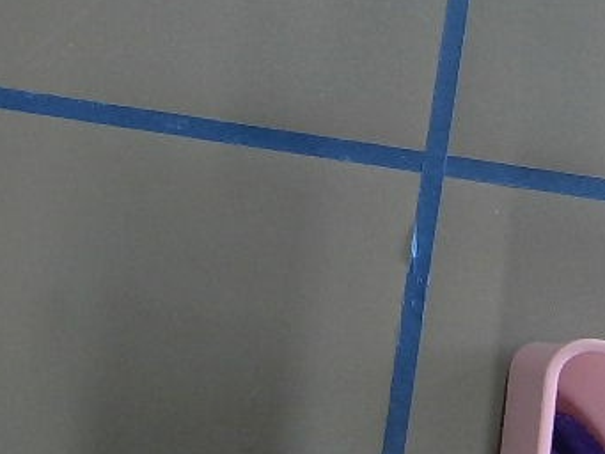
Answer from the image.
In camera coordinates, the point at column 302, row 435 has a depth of 372 mm.
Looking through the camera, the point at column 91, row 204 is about 383 mm away.
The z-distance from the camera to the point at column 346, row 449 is 371 mm.
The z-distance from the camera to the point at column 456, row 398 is 369 mm.
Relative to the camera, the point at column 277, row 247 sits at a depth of 377 mm.
